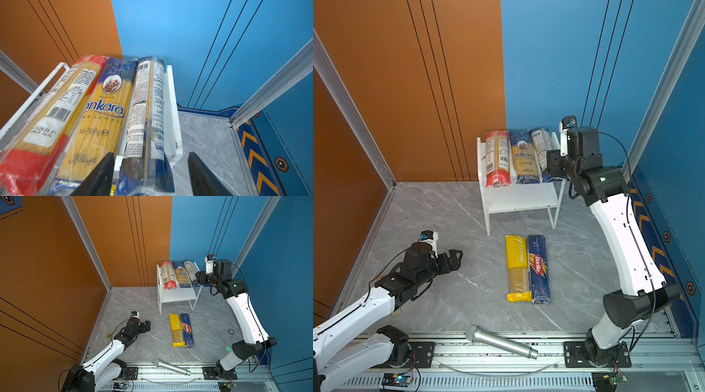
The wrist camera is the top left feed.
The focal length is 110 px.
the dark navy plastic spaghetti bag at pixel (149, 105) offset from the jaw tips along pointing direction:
0.104 metres
